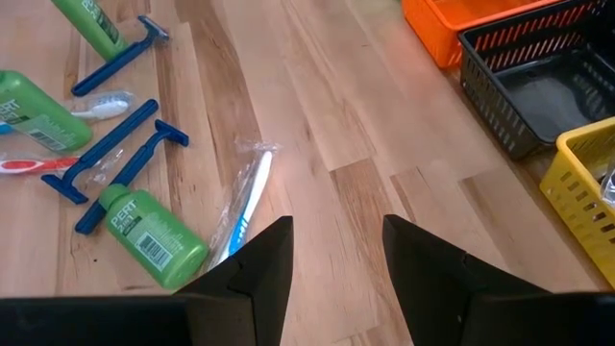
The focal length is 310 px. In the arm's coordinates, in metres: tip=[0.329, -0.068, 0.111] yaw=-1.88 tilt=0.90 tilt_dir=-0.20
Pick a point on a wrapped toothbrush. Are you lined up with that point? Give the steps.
Wrapped toothbrush: at (244, 196)
Going straight down, the gripper lands at: (352, 288)
Error right in the picture: about -0.082 m
Error up in the picture: about 0.070 m
Picture right, in the arm's axes = (cos(yaw), sin(yaw)) = (cos(-1.88), sin(-1.88)) = (-0.304, -0.953)
Picture up, in the arm's axes = (-sin(yaw), cos(yaw)) = (0.953, -0.304)
Move = error right * picture right + error up * picture up = -0.082 * (-0.304, -0.953) + 0.070 * (0.953, -0.304) = (0.092, 0.057) m
Target = tip + move = (0.329, -0.068) + (0.092, 0.057) = (0.421, -0.011) m
Distance to move = sqrt(0.092^2 + 0.057^2) = 0.108 m
Lined up (within 0.02 m)? 0.108 >= 0.02, so no
